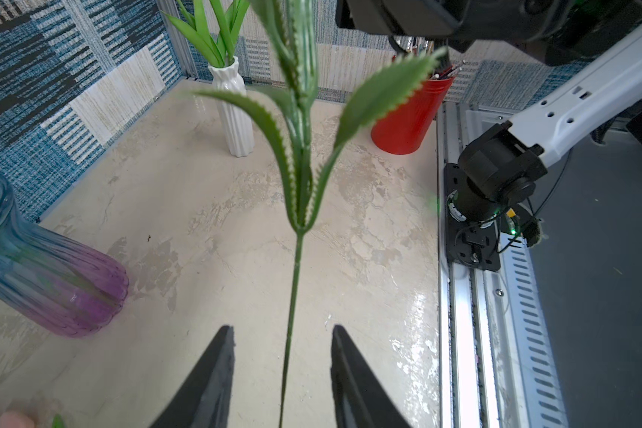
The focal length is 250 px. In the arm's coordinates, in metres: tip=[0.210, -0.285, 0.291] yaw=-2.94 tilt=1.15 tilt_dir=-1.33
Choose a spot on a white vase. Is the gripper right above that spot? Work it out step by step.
White vase: at (227, 78)
Where the gripper would land: (304, 391)
Error right in the image ≈ -0.106 m
Error up in the image ≈ 0.390 m
Image right, in the arm's axes = (cos(yaw), sin(yaw)) = (cos(-2.94), sin(-2.94)) = (-0.980, -0.200)
Image up, in the arm's axes = (-sin(yaw), cos(yaw)) = (0.200, -0.980)
Move = error right × image right + error up × image up = -0.106 × (-0.980, -0.200) + 0.390 × (0.200, -0.980) = (0.182, -0.361) m
Target = tip + move = (0.210, -0.285) + (0.182, -0.361) = (0.392, -0.646) m
Distance to move = √(0.182² + (-0.361)²) = 0.404 m
Lined up (within 0.02 m)? 0.404 ≥ 0.02, so no
